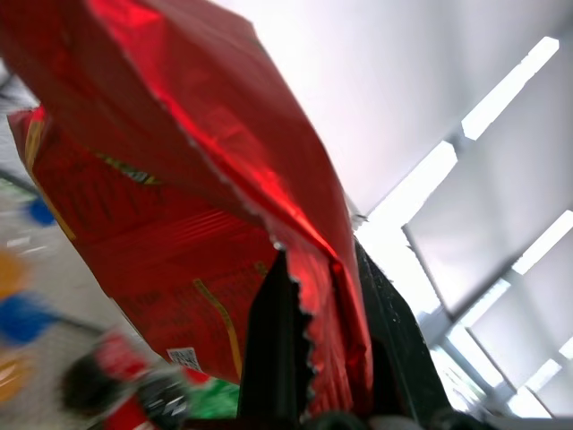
(1) What is the distance between the spot at (146, 335) and the spot at (366, 379), measured point to point (cm)? Round it. Just the number.
Solution: 11
(2) What is the distance between the spot at (63, 198) and the spot at (57, 64), measured point to point (cm)? Round it. Just the number.
Solution: 6
(3) What is the distance between the spot at (203, 355) and the spot at (131, 53), measured point to point (cm)? Round it. Just the number.
Solution: 11
(4) camera to the spot at (366, 379) distance pls
I need it in cm. Round it. Just the number.
Solution: 6
(5) Estimate the distance between the camera and the spot at (233, 365). I need it in cm. Round it. Just the number.
Solution: 14
(6) Looking at this photo, what's the depth of the spot at (131, 53) (cm)? Round it. Just the number.
Solution: 8
(7) Say the depth of the spot at (146, 335). I need it in cm. Round it. Just the number.
Solution: 15
